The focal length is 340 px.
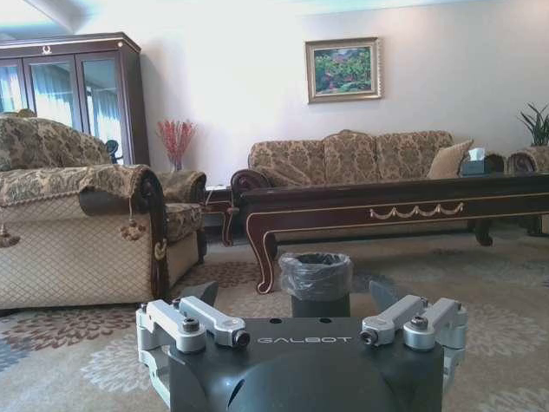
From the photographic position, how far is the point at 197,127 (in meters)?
3.71

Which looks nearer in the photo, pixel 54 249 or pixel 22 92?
pixel 54 249

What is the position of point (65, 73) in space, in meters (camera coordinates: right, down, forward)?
(-2.034, -1.292, 3.321)

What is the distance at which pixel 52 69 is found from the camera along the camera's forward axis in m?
3.32

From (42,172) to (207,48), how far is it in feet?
8.96

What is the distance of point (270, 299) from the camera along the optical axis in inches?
63.03

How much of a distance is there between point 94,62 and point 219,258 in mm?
2348

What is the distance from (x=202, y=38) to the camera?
364.6 cm

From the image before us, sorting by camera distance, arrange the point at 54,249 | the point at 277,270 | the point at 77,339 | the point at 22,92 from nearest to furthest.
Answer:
1. the point at 77,339
2. the point at 54,249
3. the point at 277,270
4. the point at 22,92

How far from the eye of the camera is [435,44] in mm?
3596

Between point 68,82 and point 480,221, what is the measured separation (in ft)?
12.48

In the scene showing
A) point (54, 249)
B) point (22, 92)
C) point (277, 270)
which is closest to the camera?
point (54, 249)

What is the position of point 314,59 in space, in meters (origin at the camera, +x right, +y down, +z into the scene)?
(0.422, -1.552, 3.628)

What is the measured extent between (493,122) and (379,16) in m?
1.66

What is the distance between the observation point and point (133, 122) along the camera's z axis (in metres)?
3.40

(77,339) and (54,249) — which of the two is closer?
(77,339)

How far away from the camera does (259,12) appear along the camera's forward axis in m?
3.62

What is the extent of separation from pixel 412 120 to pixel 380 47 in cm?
84.7

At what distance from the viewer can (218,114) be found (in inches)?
145.64

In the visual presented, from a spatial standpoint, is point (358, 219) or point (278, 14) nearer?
point (358, 219)

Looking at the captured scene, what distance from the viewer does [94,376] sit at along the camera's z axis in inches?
40.34

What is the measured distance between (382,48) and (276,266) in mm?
2745

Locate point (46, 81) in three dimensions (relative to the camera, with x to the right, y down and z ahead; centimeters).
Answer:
(-223.4, -122.4, 334.2)
